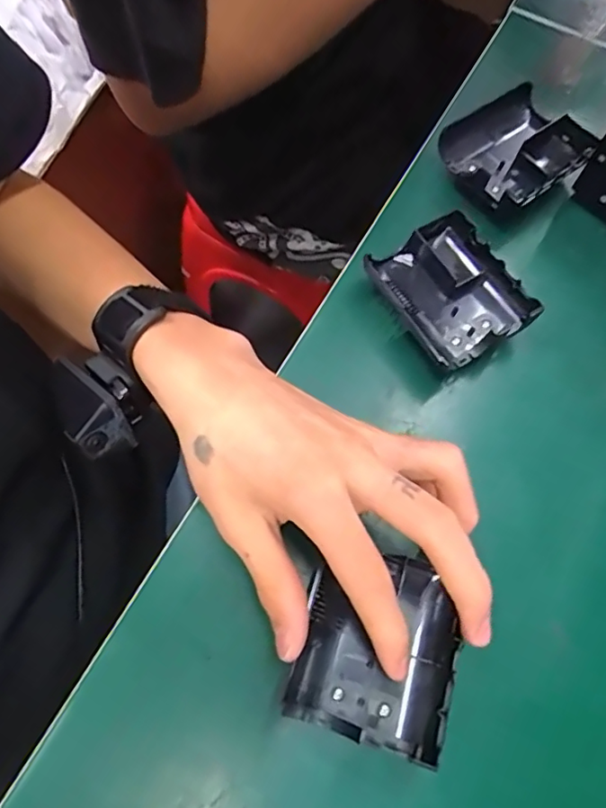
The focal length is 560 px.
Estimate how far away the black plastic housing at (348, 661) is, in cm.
25.1
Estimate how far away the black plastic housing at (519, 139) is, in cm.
35.8
